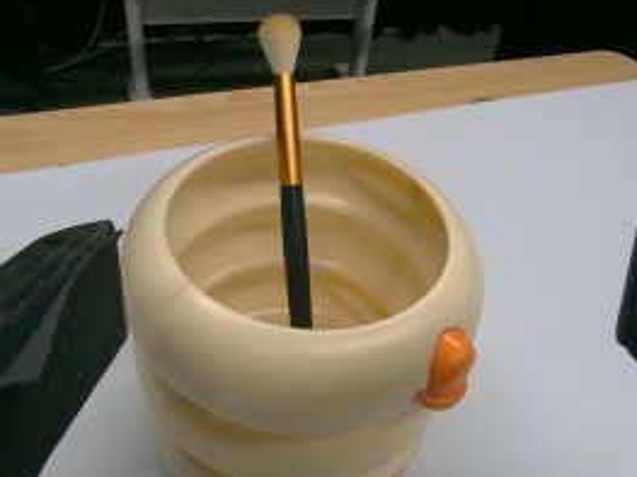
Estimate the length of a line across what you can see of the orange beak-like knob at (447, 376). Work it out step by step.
Physical size ≈ 2.0 cm
Endpoints: (436, 408), (463, 333)
Size in pixels = sqrt((463 - 436)^2 + (408 - 333)^2) = 80 px
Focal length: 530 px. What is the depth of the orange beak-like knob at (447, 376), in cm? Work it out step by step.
Depth = focal length * physical size / size in pixels = 530 * 2.0 / 80 = 13.2 cm
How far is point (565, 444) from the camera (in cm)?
21.0
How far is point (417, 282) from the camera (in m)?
0.183
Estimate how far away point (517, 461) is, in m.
0.203
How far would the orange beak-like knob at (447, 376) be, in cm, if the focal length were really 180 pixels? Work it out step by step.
Depth = focal length * physical size / size in pixels = 180 * 2.0 / 80 = 4.5 cm
